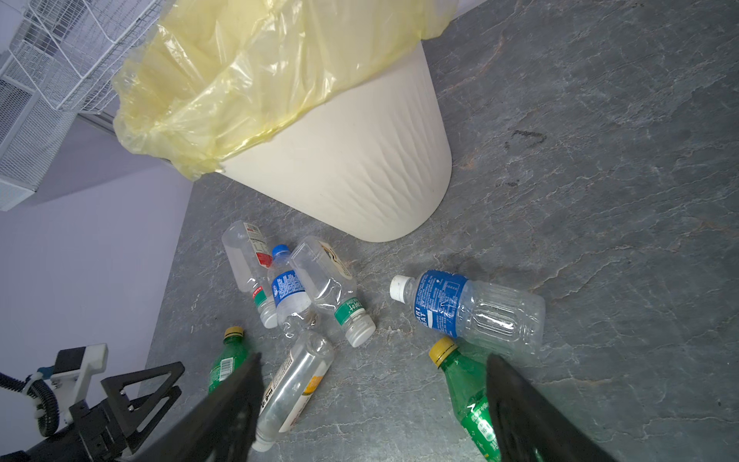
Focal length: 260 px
What lateral correction lines the TCP up with the green bottle at <463, 371>?
(1) right: 9.2 centimetres
(2) left: 9.2 centimetres
Answer: 1
Looking at the image, is the Pocari bottle at <494, 315> situated on the gripper's left or right?
(1) right
(2) left
Answer: 1
What's the remaining forward stroke to the green bottle at <463, 371>?
(1) 18.2 centimetres
(2) 10.7 centimetres
Answer: 2
How far ahead of the fingertips is the Pocari bottle at <494, 315>, measured along the gripper's pointing direction?
(1) 3.4 centimetres
(2) 1.8 centimetres
(3) 6.4 centimetres
(4) 12.3 centimetres
Answer: 4
